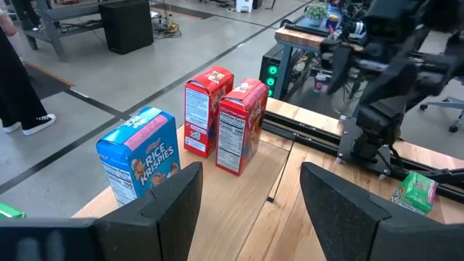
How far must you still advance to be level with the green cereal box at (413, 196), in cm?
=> 23.4 cm
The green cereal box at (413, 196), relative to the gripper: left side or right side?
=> Right
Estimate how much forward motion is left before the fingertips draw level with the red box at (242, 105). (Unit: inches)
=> 7.1 in
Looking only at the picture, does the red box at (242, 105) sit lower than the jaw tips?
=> No
